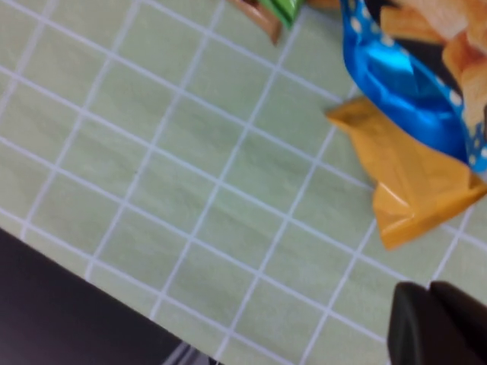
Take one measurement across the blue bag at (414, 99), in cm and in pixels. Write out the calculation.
True span ≈ 9.1 cm
Opposite edges: (343, 27), (469, 154)
Span in pixels = sqrt((469 - 343)^2 + (154 - 27)^2) = 179 px
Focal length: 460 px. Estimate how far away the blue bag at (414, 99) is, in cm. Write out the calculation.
Depth = focal length * true span / span in pixels = 460 * 9.1 / 179 = 23.4 cm
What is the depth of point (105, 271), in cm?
29.7
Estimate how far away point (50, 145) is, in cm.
29.6
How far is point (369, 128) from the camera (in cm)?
27.1
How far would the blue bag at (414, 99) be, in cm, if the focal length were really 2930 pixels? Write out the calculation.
Depth = focal length * true span / span in pixels = 2930 * 9.1 / 179 = 149.0 cm
